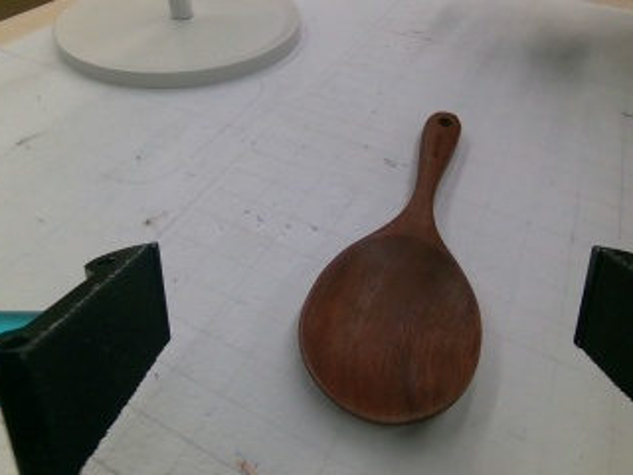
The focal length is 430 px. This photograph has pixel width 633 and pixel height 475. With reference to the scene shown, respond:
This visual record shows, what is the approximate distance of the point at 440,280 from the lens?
19.2 cm

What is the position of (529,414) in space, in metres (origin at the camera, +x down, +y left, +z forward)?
(0.070, -0.084, 0.167)

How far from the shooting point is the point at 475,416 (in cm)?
16.6

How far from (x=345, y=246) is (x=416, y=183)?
0.190 feet

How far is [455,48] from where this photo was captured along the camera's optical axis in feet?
1.267

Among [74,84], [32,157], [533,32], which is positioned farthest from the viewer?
[533,32]

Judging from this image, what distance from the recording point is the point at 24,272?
0.208 meters

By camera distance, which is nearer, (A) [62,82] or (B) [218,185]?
(B) [218,185]

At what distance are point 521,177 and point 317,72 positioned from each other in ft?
0.590

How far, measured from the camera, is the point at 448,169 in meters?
0.269

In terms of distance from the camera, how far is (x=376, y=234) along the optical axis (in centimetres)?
21.1

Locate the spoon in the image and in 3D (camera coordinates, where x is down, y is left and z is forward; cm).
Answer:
[398,317], at (3.4, -3.5, 18.0)

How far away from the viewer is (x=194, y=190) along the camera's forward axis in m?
0.249

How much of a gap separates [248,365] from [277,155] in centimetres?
14.1

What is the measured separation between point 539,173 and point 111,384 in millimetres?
271

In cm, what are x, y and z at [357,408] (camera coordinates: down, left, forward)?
(6.1, -1.5, 15.4)

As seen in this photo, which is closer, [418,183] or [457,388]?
[457,388]

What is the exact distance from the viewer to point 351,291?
18.8 centimetres
